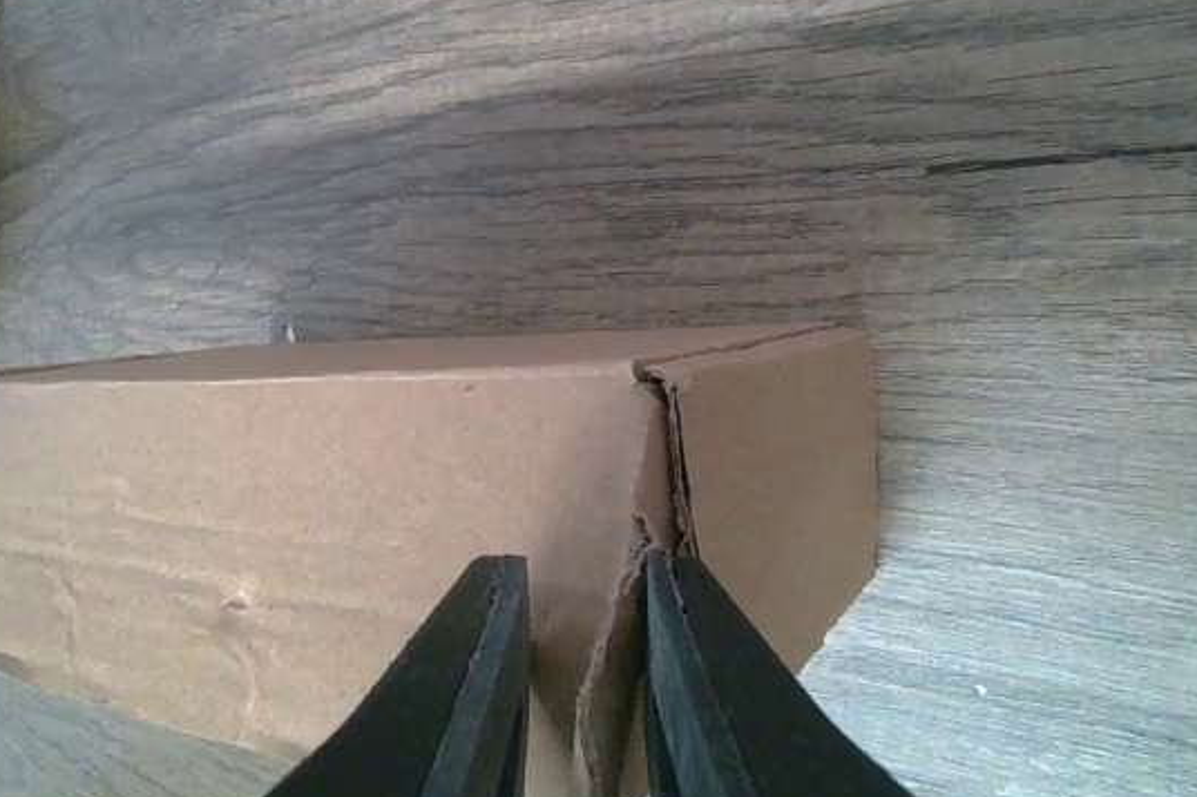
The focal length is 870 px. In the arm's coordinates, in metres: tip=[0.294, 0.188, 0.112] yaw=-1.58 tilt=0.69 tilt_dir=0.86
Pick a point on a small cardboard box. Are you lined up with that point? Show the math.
Small cardboard box: at (202, 543)
Where the gripper would land if it went straight down: (586, 606)
Gap right in the image ≈ -0.066 m
Gap up in the image ≈ -0.005 m, ignoring height (the point only appears above the landing spot because of the viewpoint)
Image right, in the arm's axes = (cos(yaw), sin(yaw)) = (cos(-1.58), sin(-1.58)) = (-0.009, -1.000)
Image up, in the arm's axes = (-sin(yaw), cos(yaw)) = (1.000, -0.009)
Move = gap right × image right + gap up × image up = -0.066 × (-0.009, -1.000) + (-0.005) × (1.000, -0.009) = (-0.004, 0.066) m
New position = tip + move = (0.294, 0.188) + (-0.004, 0.066) = (0.290, 0.254) m
Distance to move = √((-0.004)² + 0.066²) = 0.066 m
Lined up (within 0.02 m)? 0.066 ≥ 0.02, so no
